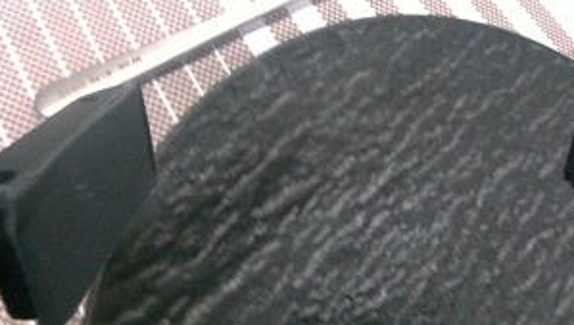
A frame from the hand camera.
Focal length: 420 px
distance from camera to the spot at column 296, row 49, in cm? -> 13.9 centimeters
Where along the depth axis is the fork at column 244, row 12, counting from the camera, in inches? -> 6.7 inches
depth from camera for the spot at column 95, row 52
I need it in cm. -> 16.0 centimeters
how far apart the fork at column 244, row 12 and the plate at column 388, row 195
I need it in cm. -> 9.4 centimeters
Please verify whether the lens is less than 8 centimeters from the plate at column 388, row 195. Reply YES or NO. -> NO
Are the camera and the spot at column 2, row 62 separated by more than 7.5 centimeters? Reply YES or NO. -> YES
